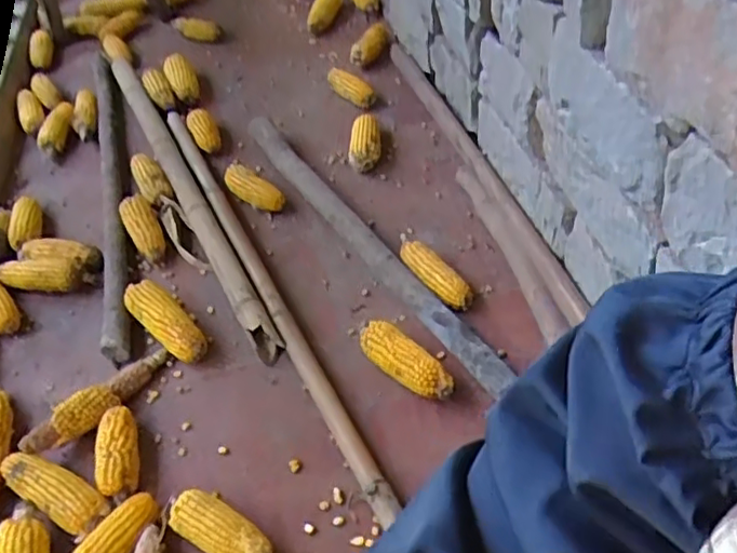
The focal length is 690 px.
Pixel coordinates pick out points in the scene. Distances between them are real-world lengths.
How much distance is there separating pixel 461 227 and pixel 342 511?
1.718 feet

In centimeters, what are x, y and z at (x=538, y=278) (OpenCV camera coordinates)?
(23.6, 0.2, 95.9)

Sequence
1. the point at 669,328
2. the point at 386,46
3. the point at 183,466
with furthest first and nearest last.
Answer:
1. the point at 386,46
2. the point at 183,466
3. the point at 669,328

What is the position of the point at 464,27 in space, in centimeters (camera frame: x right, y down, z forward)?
(15.5, -40.4, 112.2)

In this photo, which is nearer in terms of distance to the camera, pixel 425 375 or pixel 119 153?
pixel 425 375

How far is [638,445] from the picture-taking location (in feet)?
0.796

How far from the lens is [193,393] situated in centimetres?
102.4

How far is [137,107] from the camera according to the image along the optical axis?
154.9cm

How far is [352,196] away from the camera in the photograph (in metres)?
1.300

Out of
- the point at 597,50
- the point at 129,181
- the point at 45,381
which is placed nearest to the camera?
the point at 597,50

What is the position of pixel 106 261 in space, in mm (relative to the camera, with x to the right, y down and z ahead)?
(-461, -26, 1219)

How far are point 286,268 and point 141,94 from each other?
683 mm

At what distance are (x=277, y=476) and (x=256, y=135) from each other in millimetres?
752

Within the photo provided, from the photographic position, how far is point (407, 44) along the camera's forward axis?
1558 millimetres

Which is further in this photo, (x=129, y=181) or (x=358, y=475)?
(x=129, y=181)

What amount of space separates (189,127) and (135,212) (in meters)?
0.281

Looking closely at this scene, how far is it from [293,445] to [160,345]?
0.977 feet

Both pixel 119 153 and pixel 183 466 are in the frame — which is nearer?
pixel 183 466

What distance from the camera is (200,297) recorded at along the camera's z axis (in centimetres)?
114.2

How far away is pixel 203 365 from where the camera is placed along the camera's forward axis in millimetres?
1058

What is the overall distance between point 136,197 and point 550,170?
77.9 cm

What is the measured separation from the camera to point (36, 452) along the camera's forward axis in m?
0.941

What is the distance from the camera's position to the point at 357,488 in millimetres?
860
